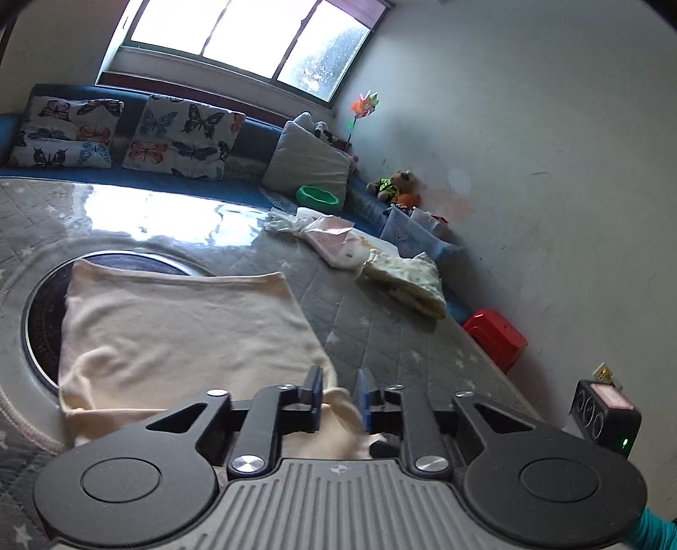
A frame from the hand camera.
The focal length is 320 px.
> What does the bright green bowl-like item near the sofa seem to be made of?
It seems to be made of plastic.
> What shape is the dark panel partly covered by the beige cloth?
Round, like a disc
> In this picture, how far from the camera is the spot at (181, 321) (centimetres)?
30.5
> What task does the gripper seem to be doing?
Handling or folding a cloth
